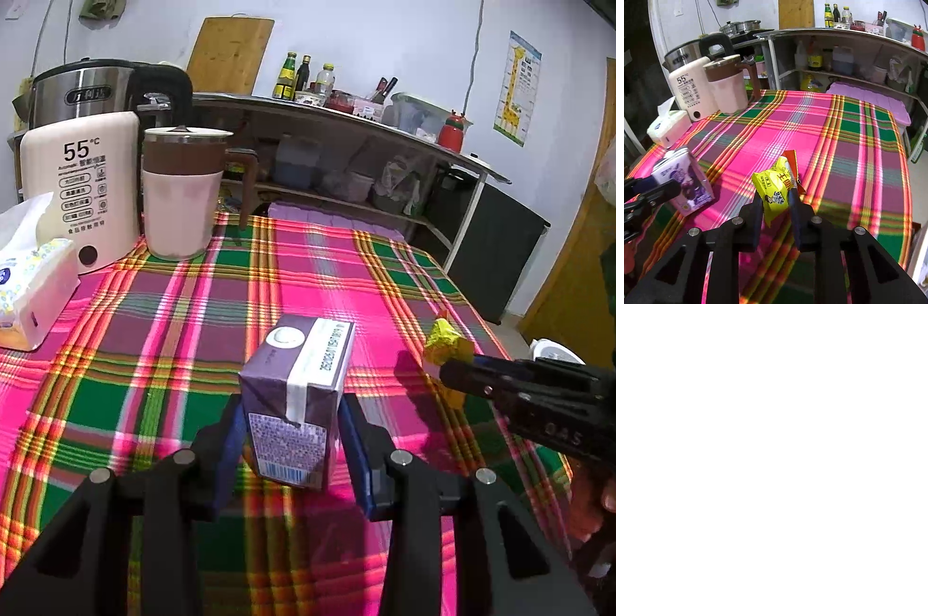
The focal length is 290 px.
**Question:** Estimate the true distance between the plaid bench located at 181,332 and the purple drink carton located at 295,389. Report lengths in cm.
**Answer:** Roughly 14.0 cm

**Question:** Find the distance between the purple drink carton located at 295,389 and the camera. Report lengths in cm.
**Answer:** Roughly 9.8 cm

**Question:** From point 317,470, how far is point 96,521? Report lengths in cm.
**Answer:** Roughly 9.5 cm

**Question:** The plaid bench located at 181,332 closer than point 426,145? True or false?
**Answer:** True

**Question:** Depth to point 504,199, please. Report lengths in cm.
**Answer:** Roughly 108.1 cm

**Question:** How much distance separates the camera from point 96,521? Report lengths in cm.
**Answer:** Roughly 4.0 cm

